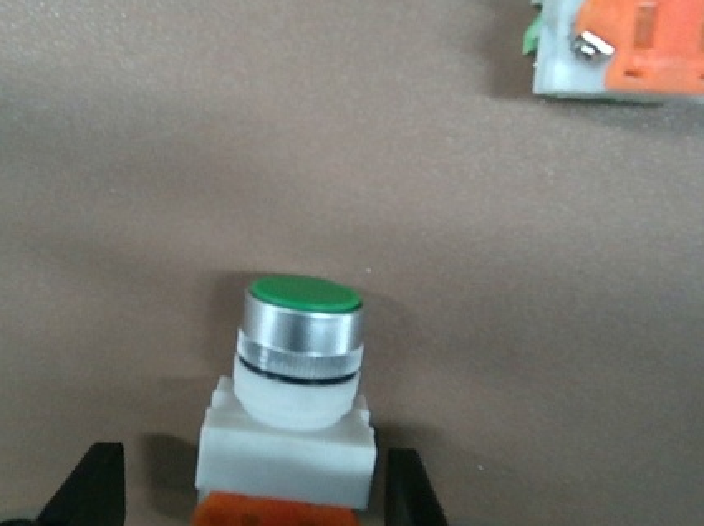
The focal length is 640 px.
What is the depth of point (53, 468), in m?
0.163
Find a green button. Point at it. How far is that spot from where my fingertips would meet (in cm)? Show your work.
Where the fingertips would meet: pixel (254, 500), depth: about 16.4 cm
Green button: pixel (307, 293), depth: about 13.8 cm
Ahead = object depth - fingertip depth = 13.8 - 16.4 = -2.6 cm
Right of the fingertips: about 1.3 cm
Down from the fingertips: about -5.5 cm
Distance = sqrt(ahead^2 + right^2 + down^2) = sqrt((-2.6)^2 + 1.3^2 + (-5.5)^2) = 6.2 cm
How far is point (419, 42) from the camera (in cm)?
14.2
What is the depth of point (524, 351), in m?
0.154
